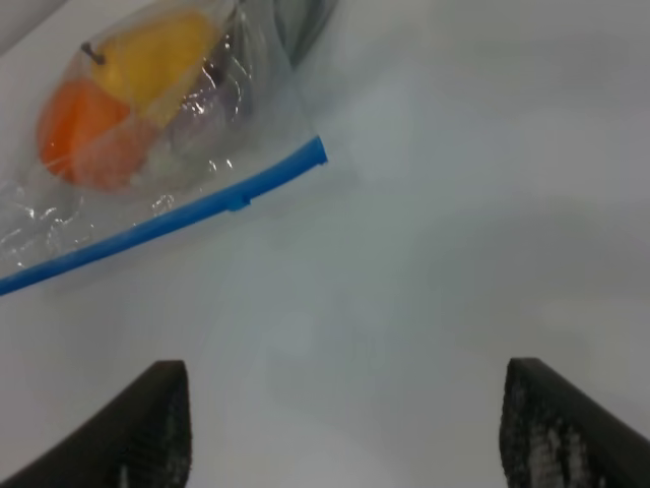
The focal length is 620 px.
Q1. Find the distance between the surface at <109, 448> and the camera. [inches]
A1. 3in

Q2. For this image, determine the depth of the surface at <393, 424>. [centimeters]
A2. 29cm

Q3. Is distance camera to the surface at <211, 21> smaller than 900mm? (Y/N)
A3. Y

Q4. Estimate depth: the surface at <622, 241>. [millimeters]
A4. 245mm

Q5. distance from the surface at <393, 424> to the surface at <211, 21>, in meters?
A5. 0.25m

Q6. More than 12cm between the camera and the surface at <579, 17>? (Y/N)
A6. Y

